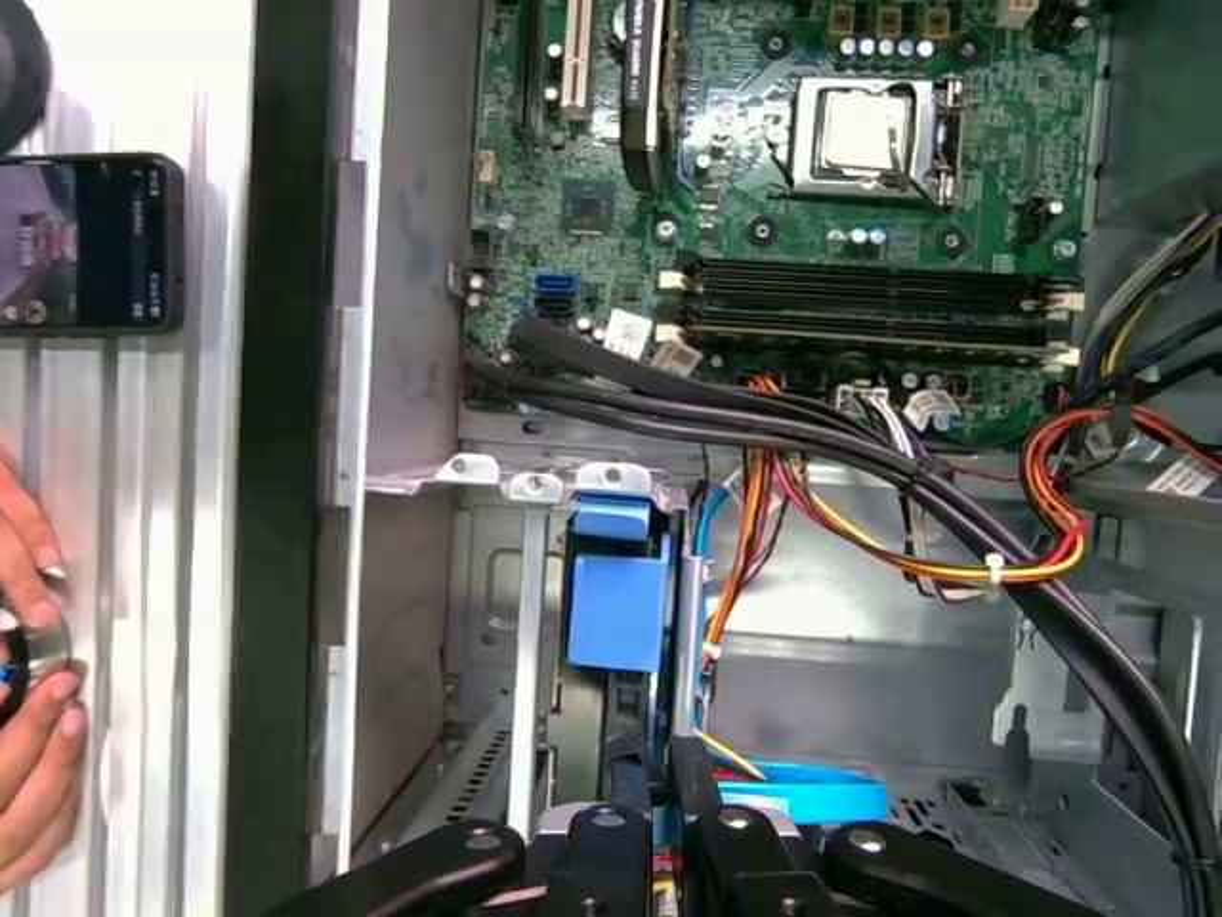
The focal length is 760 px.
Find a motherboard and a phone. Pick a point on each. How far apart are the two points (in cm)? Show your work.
Motherboard: pixel (821, 195), depth ≈ 30.0 cm
Phone: pixel (90, 224), depth ≈ 33.1 cm
Offset in the image plane ≈ 31.5 cm
Depth offset = 33.1 − 30.0 = 3.1 cm
Straight-line distance = √(offset in the image plane² + depth offset²) = √(31.5² + 3.1²) = 31.7 cm
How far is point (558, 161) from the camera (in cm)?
30.8
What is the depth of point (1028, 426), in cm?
29.8
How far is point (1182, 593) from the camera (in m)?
0.22
